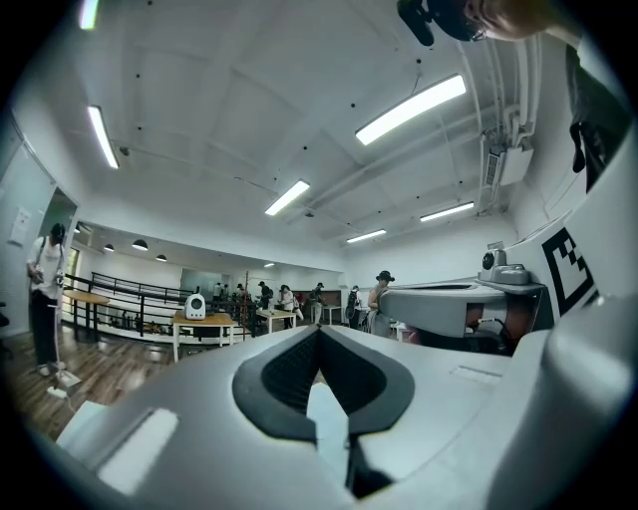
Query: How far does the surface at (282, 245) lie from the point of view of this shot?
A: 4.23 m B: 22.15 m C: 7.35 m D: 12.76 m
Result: A
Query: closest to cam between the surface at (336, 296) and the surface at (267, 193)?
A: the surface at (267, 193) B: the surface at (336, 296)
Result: A
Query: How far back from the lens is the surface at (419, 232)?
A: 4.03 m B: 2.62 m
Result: A
